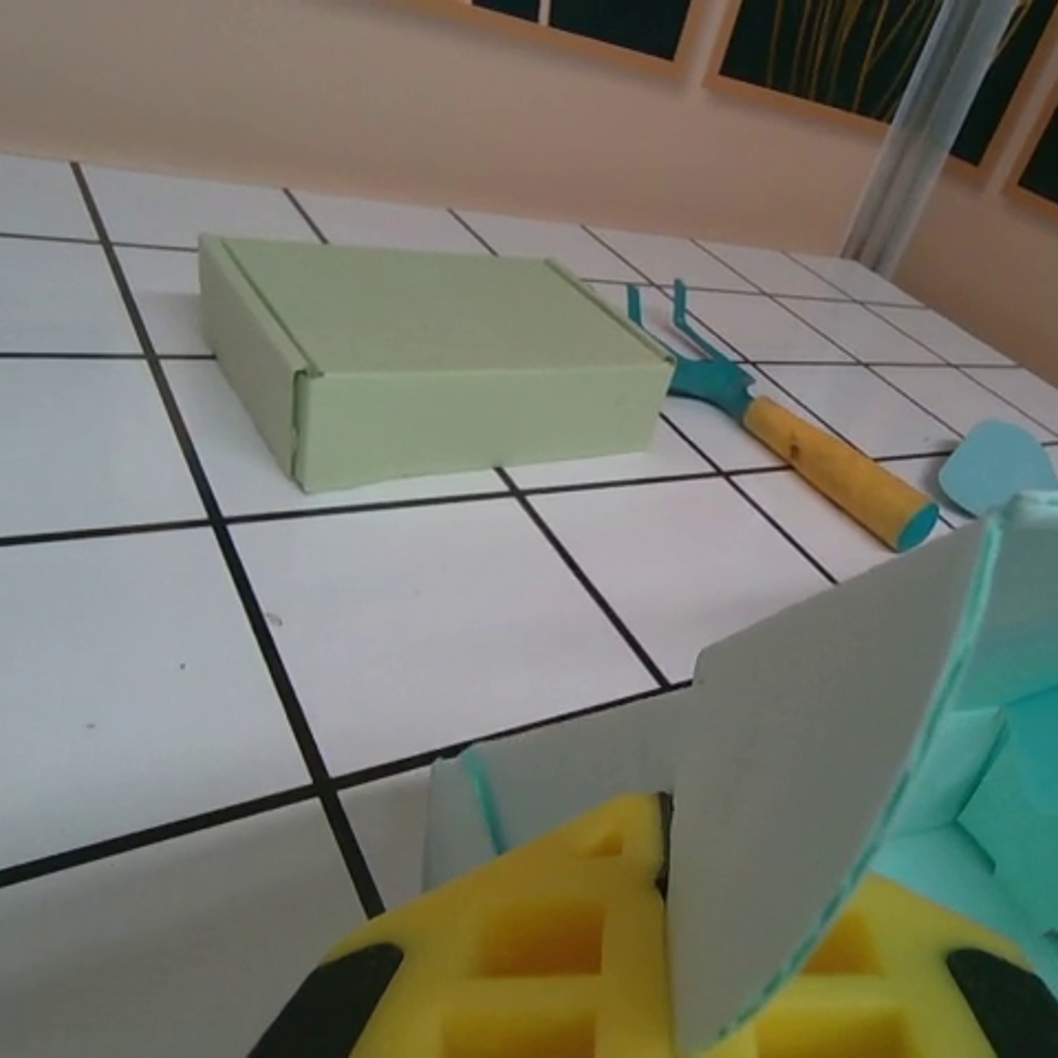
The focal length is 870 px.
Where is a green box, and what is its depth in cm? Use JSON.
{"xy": [380, 364], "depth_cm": 27.5}
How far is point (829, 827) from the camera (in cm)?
5.5
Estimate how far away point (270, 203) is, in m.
0.46
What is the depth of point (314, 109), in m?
0.51
